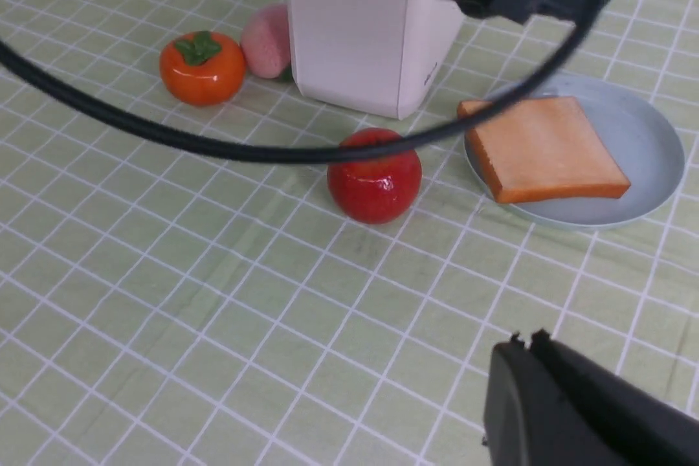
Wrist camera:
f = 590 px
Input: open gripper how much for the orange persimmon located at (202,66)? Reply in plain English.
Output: I'd estimate 90 millimeters.
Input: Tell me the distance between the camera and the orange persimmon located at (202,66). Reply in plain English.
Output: The camera is 601 millimeters from the orange persimmon located at (202,66).
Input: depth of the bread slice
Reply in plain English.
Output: Approximately 497 millimeters.
